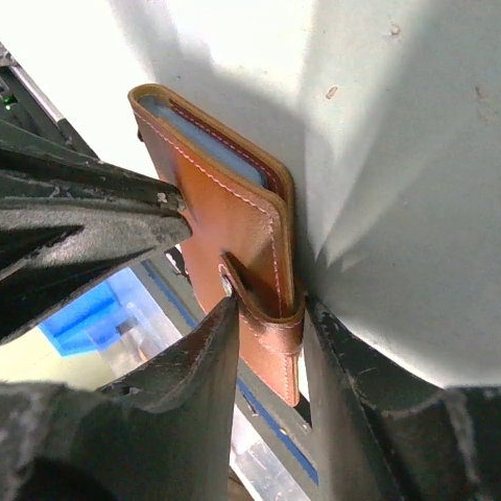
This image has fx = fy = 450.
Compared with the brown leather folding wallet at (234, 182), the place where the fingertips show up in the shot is lower.
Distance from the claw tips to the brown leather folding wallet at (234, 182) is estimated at 1.9 in.
